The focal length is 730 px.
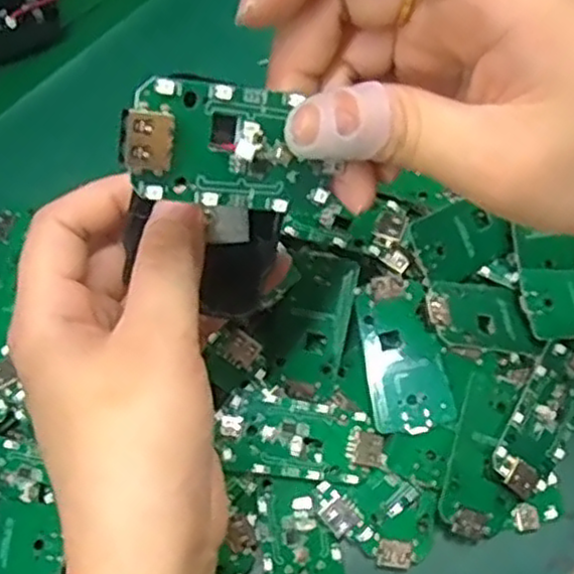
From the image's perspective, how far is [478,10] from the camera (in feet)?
0.548

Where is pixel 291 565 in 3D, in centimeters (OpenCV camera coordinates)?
(0.2, 10.9, 28.1)

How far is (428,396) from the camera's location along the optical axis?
0.943ft

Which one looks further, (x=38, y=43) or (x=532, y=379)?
(x=38, y=43)

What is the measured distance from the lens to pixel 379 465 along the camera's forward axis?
0.290 meters

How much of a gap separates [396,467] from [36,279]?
159mm

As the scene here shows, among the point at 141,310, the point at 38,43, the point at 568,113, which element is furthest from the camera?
the point at 38,43

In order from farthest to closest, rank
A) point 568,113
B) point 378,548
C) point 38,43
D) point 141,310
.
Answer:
point 38,43 → point 378,548 → point 141,310 → point 568,113

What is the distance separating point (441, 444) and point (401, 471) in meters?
0.019

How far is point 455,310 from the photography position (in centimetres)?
29.5

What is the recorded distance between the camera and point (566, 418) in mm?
299

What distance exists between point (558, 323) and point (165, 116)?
0.203 meters

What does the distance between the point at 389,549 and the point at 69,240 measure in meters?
0.170

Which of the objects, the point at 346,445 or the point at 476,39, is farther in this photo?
the point at 346,445

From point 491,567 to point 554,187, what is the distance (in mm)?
167

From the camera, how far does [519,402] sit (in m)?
0.291

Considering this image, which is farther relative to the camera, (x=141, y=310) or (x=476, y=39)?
(x=141, y=310)

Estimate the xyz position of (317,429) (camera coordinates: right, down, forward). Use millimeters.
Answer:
(12, 58, 291)

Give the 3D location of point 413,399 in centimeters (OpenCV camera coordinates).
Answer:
(5.0, 4.5, 28.8)

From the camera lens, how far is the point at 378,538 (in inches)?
11.17

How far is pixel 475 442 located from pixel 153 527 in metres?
0.151

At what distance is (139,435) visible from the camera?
7.26 inches

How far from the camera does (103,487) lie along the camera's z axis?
183 mm
